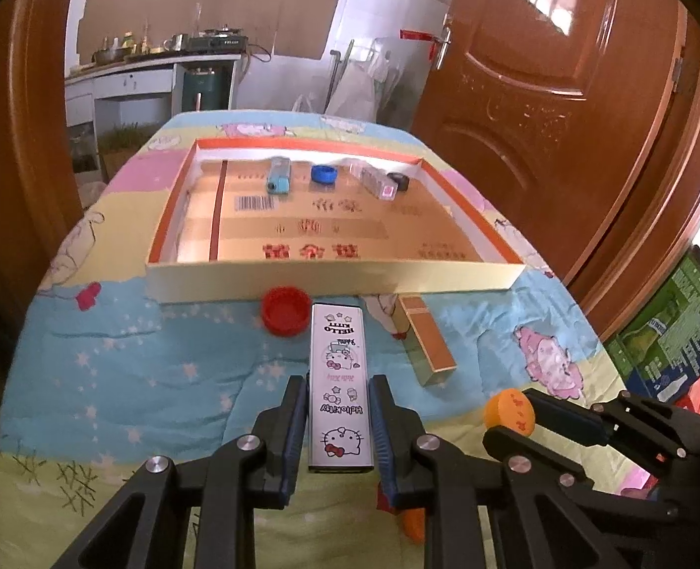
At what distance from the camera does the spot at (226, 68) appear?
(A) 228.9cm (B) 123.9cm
(B)
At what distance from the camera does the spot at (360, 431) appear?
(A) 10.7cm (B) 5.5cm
(A)
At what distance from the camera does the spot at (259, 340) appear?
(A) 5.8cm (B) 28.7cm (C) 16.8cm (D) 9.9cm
(C)
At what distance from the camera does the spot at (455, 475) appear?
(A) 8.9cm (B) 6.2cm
(B)
